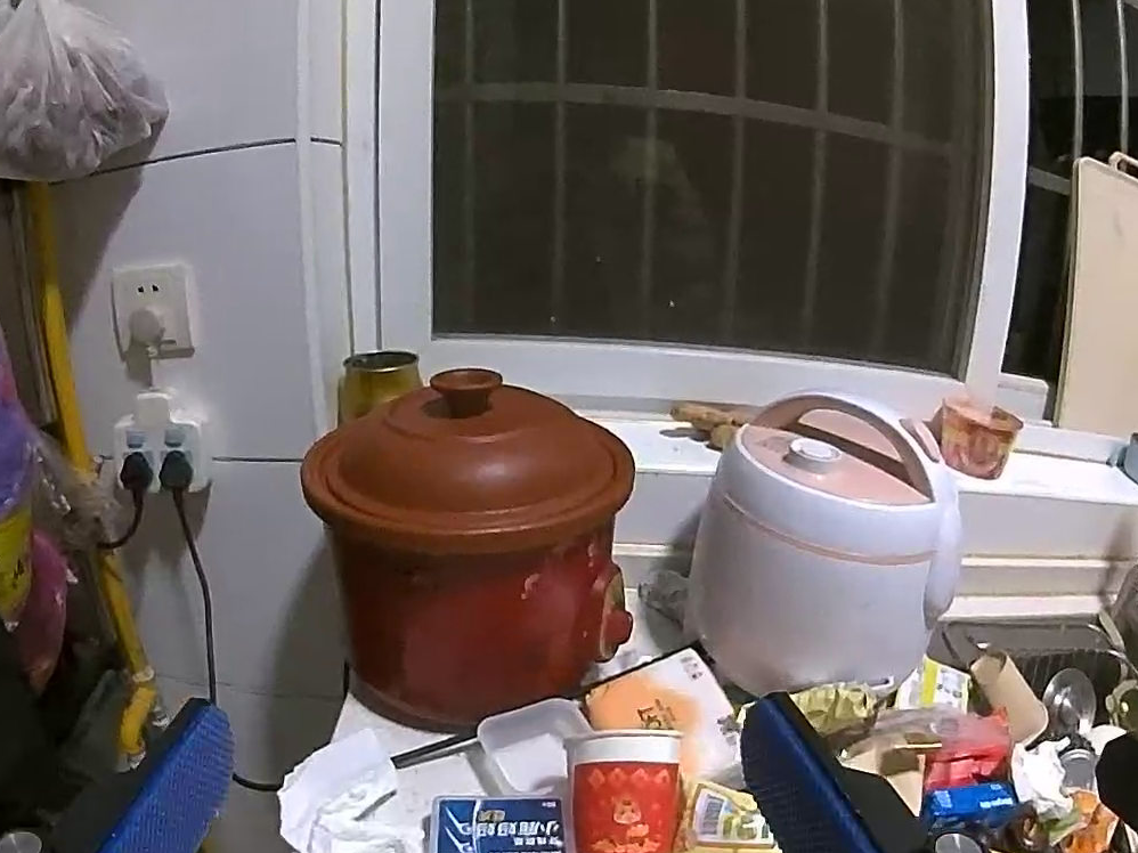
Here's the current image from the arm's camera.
**If you wanted to hide one of these under the other, which would go underneath, the red paper cup or the brown clay pot at pixel (x=470, y=557)?**
The red paper cup.

**For someone facing the camera, would it be right to tell them the crumpled tissue is on their right compared to the red paper cup?**
Yes.

**To crop away whatever lies beyond the red paper cup, on the side opposite the crumpled tissue, which edge of the image would you trim, right or left?**
Right.

